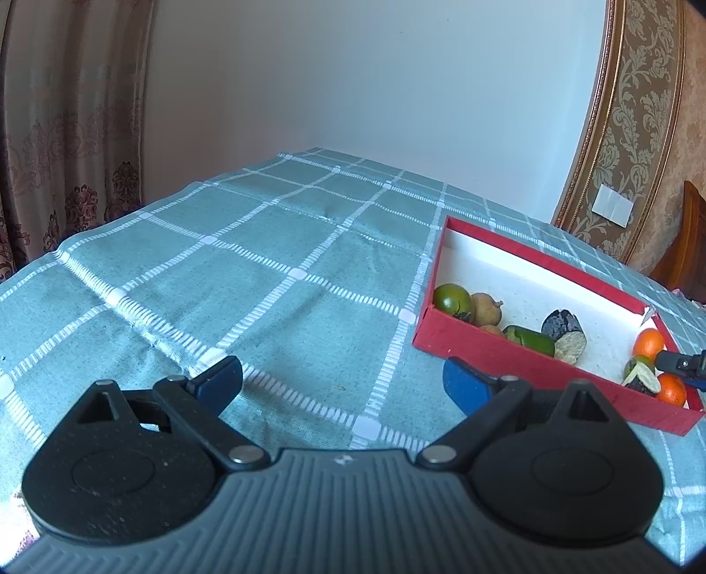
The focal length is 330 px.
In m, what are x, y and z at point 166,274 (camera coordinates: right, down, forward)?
(-0.132, -0.004, 0.221)

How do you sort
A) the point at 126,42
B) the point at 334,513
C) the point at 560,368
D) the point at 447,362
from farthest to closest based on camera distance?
the point at 126,42
the point at 560,368
the point at 447,362
the point at 334,513

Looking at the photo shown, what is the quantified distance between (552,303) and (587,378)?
0.151 meters

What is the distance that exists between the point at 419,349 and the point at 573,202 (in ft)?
2.755

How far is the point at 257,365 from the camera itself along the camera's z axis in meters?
0.173

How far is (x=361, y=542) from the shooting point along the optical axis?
39mm

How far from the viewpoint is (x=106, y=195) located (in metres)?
0.750

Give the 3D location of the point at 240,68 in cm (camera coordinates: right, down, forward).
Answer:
(-27.4, -56.4, 71.7)

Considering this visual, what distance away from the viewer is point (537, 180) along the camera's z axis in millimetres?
790

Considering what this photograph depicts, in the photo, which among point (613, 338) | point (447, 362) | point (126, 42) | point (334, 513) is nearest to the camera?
point (334, 513)

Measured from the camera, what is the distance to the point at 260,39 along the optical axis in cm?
67.4

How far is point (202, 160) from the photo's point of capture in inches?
33.60

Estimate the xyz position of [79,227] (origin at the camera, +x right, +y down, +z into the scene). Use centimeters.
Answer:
(-71.5, -14.4, 67.4)

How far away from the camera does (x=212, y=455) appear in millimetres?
61

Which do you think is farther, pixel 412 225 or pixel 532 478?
pixel 412 225

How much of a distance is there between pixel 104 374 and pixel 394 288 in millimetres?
220

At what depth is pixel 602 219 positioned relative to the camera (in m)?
0.759

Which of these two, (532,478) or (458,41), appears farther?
(458,41)

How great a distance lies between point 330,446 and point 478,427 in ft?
0.305

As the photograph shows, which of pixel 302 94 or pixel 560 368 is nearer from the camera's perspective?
pixel 560 368

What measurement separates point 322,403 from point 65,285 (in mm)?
207

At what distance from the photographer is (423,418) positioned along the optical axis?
167 millimetres

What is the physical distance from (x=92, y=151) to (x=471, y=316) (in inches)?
36.56
